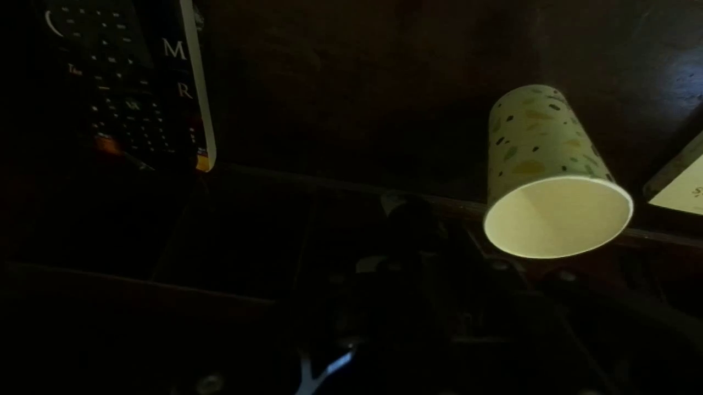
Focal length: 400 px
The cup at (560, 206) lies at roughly 29.2 cm from the camera.
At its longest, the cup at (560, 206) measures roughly 12.1 cm.
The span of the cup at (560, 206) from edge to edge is 8.3 cm.
